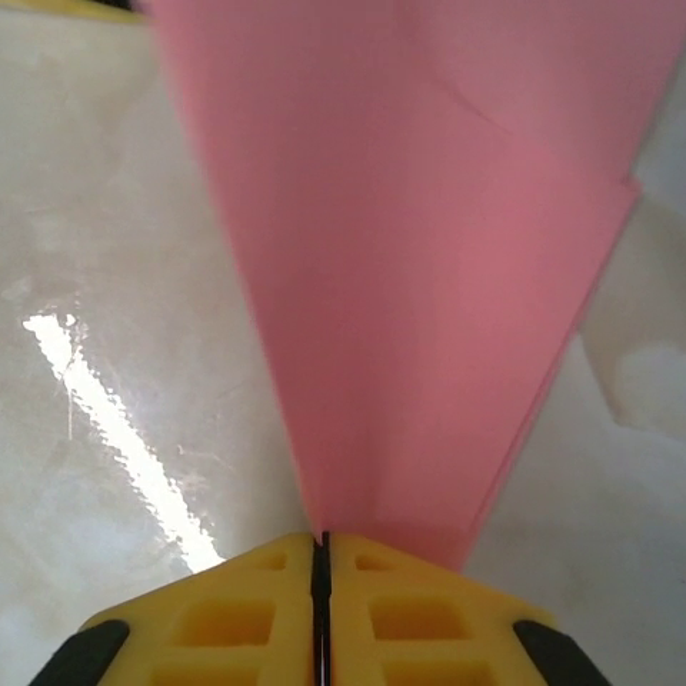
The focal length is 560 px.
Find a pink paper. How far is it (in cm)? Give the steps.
Pixel: (423, 246)
Endpoints: (250, 301), (623, 182)
Apparent size = sqrt((623 - 250)**2 + (301 - 182)**2) = 392 px
Actual size ~ 6.1 cm
Depth = focal length * actual size / apparent size = 560 * 6.1 / 392 = 8.7 cm
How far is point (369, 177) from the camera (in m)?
0.09
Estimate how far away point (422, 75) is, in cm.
8.7
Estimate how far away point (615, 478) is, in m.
0.09
